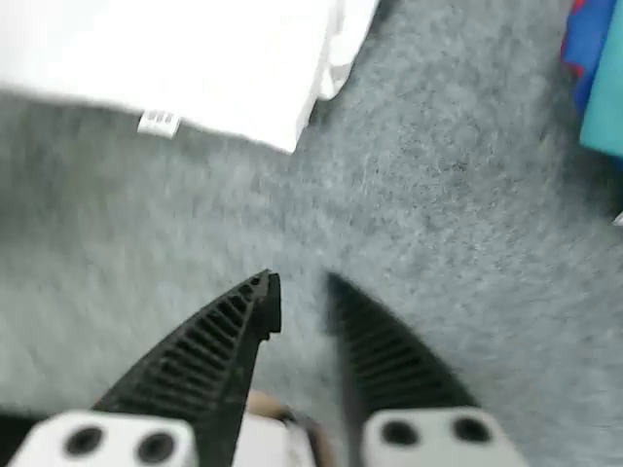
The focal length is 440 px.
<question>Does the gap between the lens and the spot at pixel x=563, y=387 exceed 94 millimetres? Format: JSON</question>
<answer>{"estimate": true}</answer>
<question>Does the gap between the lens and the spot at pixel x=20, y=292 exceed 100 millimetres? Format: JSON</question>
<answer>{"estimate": true}</answer>
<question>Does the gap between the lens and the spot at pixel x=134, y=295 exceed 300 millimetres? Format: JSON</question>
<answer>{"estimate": false}</answer>
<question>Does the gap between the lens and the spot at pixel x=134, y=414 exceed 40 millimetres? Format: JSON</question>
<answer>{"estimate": true}</answer>
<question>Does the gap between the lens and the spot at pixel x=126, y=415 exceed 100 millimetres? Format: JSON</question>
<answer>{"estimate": false}</answer>
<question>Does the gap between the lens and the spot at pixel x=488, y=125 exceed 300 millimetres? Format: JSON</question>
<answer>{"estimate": false}</answer>
